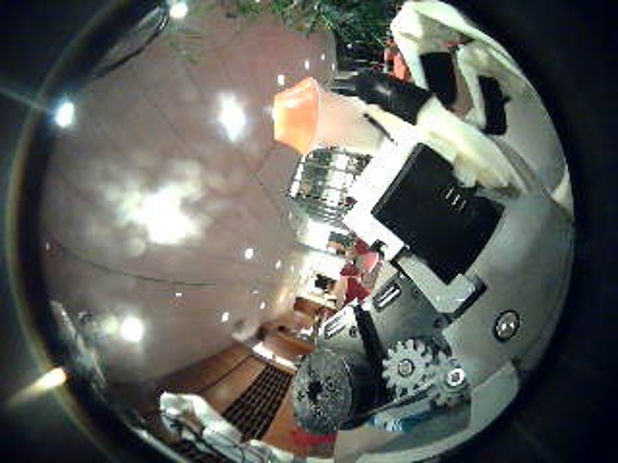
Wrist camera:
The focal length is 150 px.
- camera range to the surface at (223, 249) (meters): 2.53
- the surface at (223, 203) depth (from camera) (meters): 2.28
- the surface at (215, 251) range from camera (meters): 2.37
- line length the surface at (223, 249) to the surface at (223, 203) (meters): 0.88
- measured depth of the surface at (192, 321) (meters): 2.06
